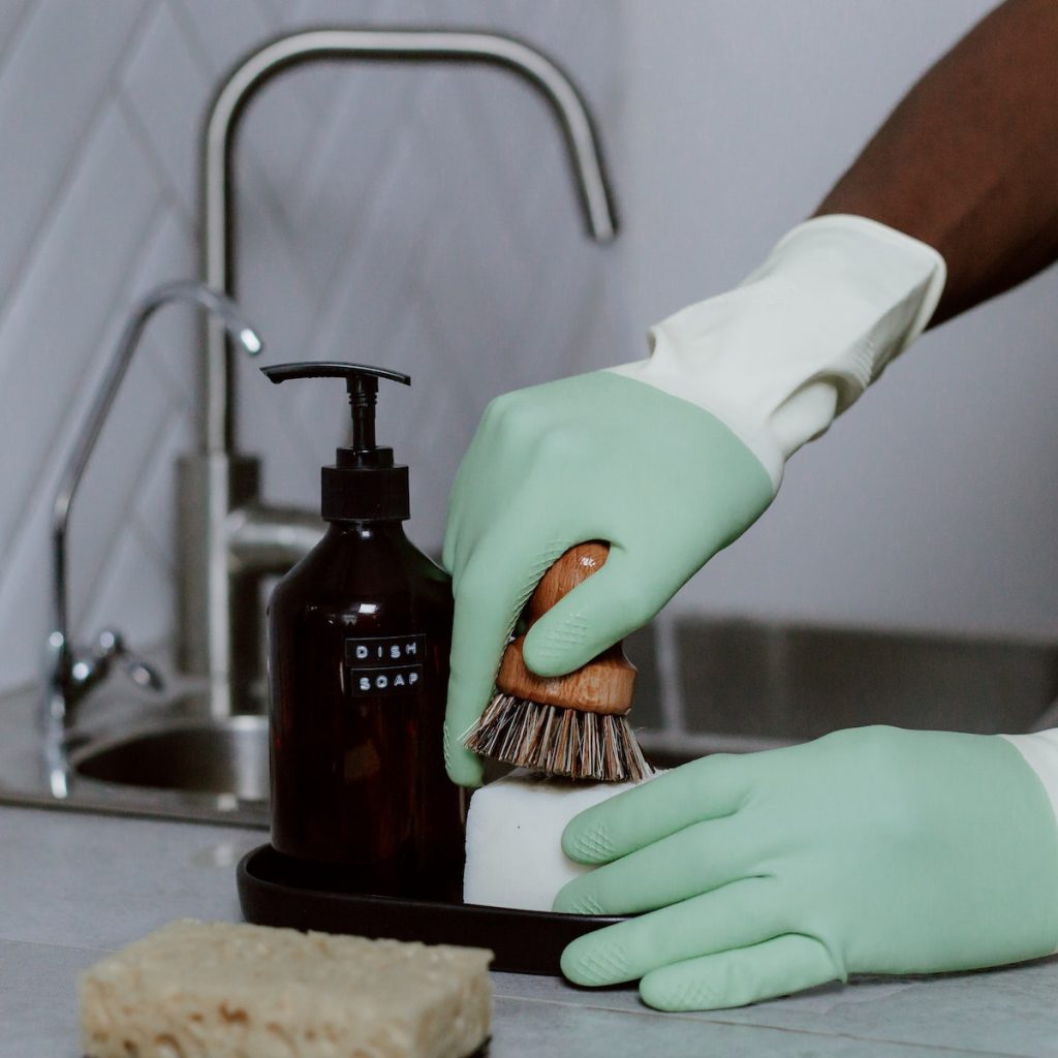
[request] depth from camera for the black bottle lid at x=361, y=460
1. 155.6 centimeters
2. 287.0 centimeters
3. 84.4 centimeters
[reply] 3
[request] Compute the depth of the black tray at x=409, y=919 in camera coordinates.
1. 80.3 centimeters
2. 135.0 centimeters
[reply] 1
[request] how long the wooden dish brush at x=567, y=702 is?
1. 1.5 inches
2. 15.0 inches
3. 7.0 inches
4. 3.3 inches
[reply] 4
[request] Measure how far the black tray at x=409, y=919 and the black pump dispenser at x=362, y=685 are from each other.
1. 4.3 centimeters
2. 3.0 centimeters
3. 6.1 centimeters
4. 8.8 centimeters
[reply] 4
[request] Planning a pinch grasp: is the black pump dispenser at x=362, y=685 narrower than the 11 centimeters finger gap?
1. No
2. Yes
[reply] 2
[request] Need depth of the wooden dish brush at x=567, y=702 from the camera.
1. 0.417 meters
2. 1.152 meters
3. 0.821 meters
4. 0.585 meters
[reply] 3
